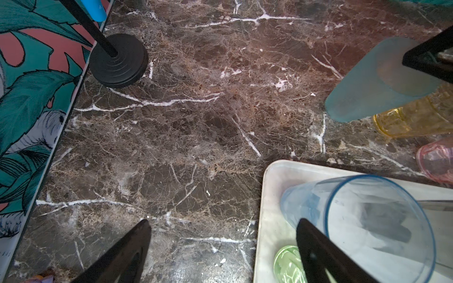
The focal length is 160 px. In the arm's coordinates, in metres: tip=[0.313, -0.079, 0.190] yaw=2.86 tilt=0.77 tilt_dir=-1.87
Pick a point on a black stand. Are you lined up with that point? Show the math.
Black stand: pixel (118, 57)
Going straight down, the gripper lands at: (221, 203)
Error right in the picture ~ -0.199 m
Error up in the picture ~ 0.252 m
Picture right, in the arm's axes = (cos(yaw), sin(yaw)) = (cos(2.86), sin(2.86)) = (-0.961, 0.278)
Picture up, in the arm's axes = (-sin(yaw), cos(yaw)) = (-0.278, -0.961)
Move = error right * picture right + error up * picture up = -0.199 * (-0.961, 0.278) + 0.252 * (-0.278, -0.961) = (0.121, -0.297) m
Target = tip + move = (0.313, -0.079) + (0.121, -0.297) = (0.434, -0.376) m
Length of the move = sqrt(0.121**2 + (-0.297)**2) = 0.321 m
Lined up (within 0.02 m)? 0.321 >= 0.02, so no
